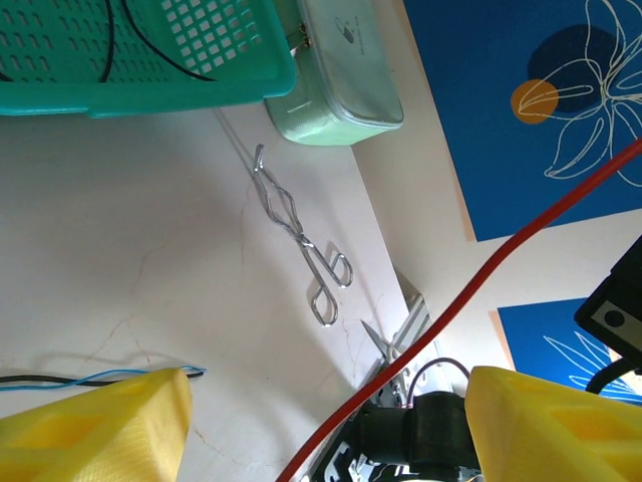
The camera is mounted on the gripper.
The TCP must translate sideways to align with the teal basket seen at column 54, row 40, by 7.7 inches left.
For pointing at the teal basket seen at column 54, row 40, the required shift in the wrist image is up.
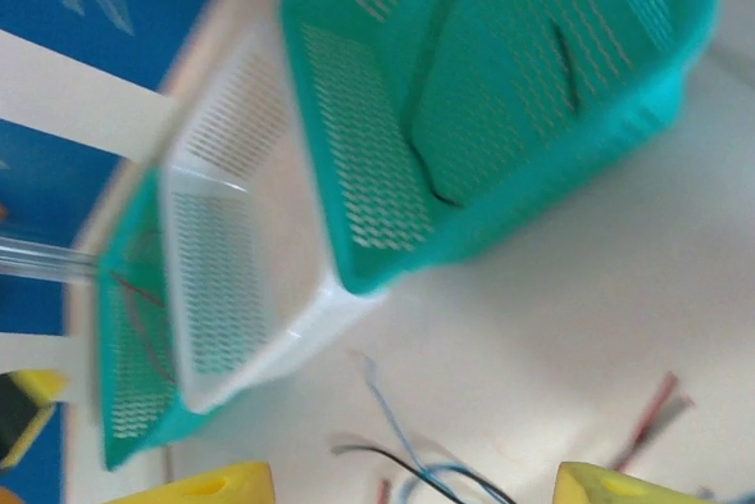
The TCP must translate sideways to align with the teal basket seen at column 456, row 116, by 1.5 inches right.
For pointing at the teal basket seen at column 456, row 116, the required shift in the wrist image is up.
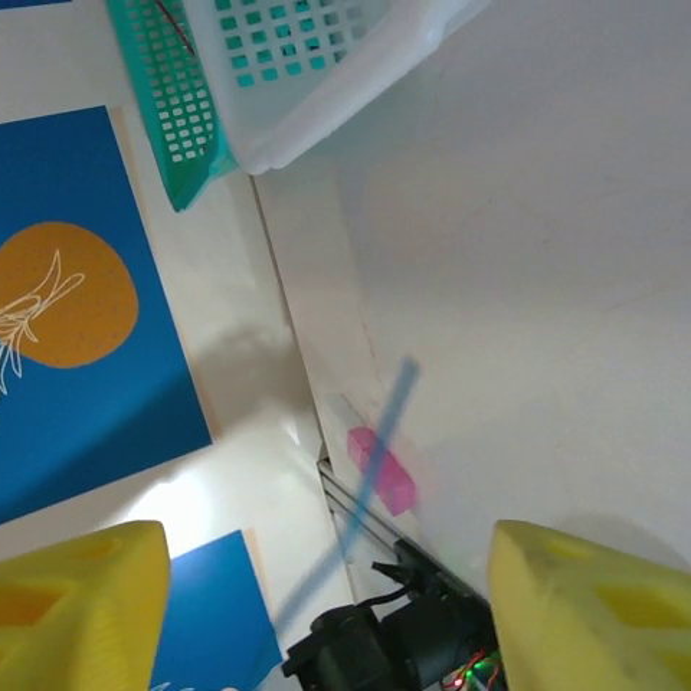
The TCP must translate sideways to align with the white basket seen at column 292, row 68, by 0.8 inches left.
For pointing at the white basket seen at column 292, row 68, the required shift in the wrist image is up.
